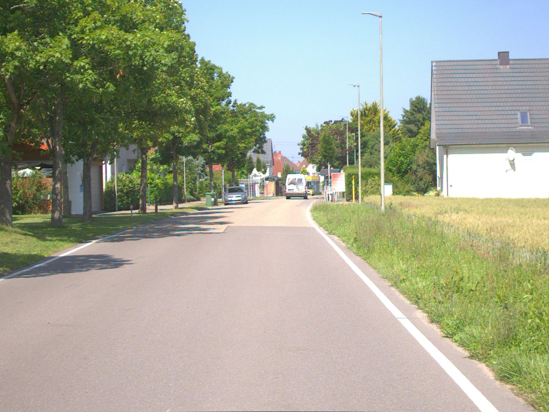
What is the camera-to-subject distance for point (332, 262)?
72.1 feet

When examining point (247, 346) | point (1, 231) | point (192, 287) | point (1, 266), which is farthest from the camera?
point (1, 231)

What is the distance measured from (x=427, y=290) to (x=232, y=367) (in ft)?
20.3

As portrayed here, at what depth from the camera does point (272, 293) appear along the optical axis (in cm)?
1583

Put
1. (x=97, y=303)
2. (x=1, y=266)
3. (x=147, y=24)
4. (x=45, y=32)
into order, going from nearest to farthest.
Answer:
(x=97, y=303)
(x=1, y=266)
(x=45, y=32)
(x=147, y=24)

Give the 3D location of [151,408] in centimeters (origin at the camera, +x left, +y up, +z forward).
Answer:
(84, -137, 802)

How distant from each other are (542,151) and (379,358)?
7002 cm

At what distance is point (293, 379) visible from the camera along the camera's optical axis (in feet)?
29.7

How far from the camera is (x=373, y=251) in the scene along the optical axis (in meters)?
23.7

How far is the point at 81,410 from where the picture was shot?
792 cm

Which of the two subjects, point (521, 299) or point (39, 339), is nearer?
point (39, 339)

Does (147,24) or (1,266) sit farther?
(147,24)

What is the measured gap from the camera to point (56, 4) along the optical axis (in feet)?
105

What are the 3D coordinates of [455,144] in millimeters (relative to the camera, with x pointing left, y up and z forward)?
(-12079, 4054, 78288)

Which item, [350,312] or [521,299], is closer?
[521,299]

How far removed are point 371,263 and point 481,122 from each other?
58.9m

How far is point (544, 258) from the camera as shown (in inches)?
743

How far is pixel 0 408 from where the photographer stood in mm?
7969

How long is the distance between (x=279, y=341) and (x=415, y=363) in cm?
175

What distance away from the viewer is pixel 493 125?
259 feet

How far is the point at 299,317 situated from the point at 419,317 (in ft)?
4.47

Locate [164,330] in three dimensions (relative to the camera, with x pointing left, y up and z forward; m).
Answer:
(1.13, -1.26, 12.01)

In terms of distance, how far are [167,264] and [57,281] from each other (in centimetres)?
363
